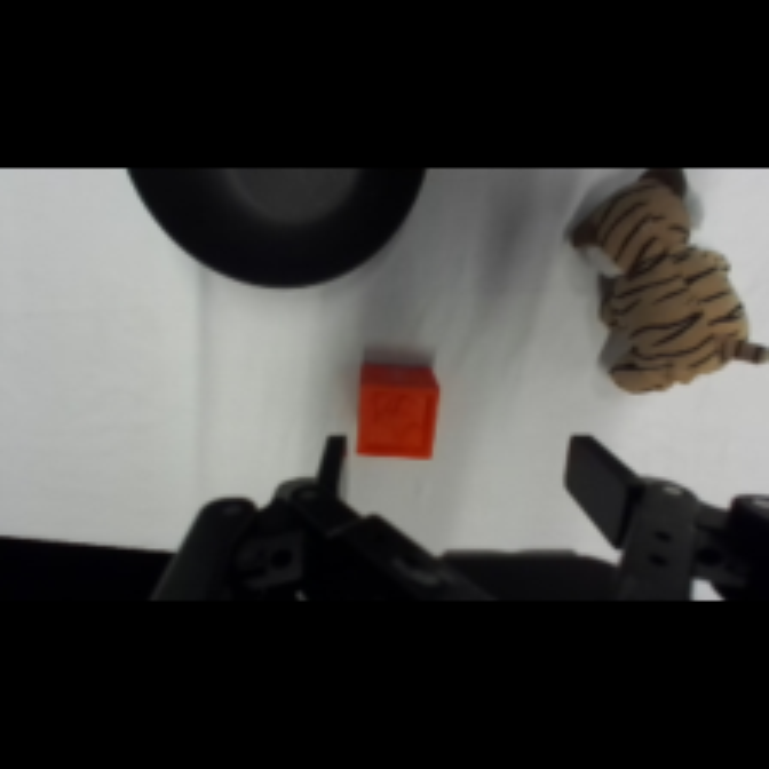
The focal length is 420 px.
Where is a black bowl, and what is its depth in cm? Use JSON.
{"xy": [276, 221], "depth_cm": 29.6}
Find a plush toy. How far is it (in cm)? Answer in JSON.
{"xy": [660, 283], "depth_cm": 25.3}
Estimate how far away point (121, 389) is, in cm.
34.4
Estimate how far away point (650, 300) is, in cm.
25.9
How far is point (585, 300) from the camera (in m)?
0.318
